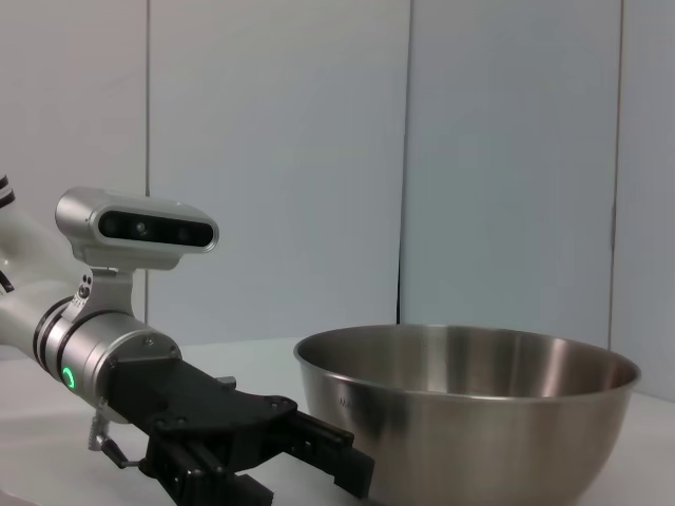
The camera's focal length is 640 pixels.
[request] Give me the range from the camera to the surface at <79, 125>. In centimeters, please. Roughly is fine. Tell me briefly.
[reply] In camera coordinates, the surface at <79, 125> has a depth of 80 cm.
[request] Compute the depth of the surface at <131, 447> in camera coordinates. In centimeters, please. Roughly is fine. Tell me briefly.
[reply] The camera is separated from the surface at <131, 447> by 48 cm.
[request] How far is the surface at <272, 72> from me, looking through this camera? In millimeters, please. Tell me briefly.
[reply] Looking through the camera, the surface at <272, 72> is about 912 mm away.
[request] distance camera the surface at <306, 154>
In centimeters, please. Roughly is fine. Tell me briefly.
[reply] The surface at <306, 154> has a depth from the camera of 94 cm.
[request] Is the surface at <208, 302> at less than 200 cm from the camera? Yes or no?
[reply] yes
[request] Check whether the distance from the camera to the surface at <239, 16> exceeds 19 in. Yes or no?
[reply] yes
